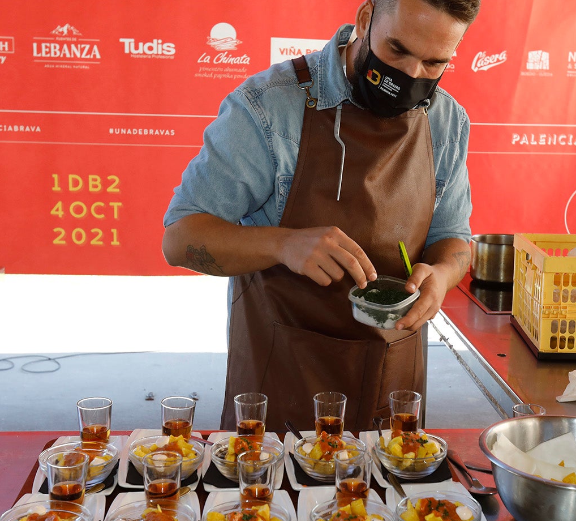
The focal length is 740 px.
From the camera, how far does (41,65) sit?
4379mm

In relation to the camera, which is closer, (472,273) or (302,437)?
(302,437)

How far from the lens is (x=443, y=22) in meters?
1.64

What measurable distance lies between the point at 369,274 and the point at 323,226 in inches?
9.1

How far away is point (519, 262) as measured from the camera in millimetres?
2296

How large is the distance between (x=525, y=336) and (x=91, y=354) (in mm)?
3147

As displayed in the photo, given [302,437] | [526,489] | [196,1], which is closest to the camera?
[526,489]

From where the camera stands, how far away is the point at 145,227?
4577 millimetres

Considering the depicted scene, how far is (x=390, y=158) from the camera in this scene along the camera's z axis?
190cm

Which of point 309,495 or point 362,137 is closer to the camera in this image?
point 309,495

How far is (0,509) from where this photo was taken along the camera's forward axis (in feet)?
4.13

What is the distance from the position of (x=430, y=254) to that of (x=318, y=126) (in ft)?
1.61

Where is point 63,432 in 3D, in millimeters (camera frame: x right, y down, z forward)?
(-494, 378, 1629)

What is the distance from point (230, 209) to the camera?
186cm

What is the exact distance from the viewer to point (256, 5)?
4.42 meters

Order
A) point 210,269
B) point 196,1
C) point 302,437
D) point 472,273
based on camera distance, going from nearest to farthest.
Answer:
point 302,437 < point 210,269 < point 472,273 < point 196,1

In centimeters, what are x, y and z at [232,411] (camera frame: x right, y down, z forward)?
(-15, 41, 199)

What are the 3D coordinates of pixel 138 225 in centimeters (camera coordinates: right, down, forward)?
(-92, -22, 458)

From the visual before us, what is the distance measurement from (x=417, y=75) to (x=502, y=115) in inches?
122

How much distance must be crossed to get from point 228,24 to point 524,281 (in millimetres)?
2862

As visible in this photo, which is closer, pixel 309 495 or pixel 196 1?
pixel 309 495

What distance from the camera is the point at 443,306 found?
263 centimetres

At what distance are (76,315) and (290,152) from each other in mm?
3408
